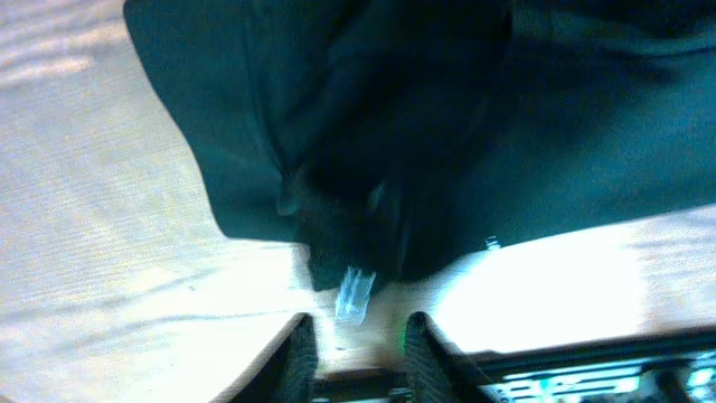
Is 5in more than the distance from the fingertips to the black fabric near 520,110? no
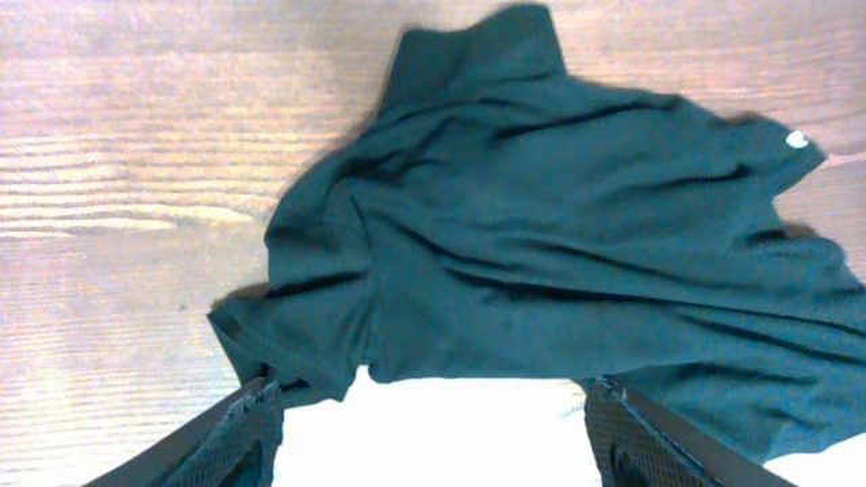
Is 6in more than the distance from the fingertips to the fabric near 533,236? no
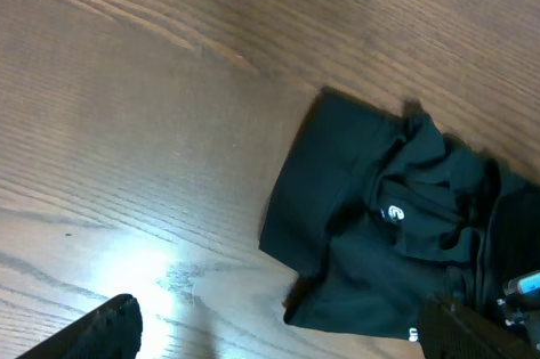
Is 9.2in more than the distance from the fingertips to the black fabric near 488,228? no
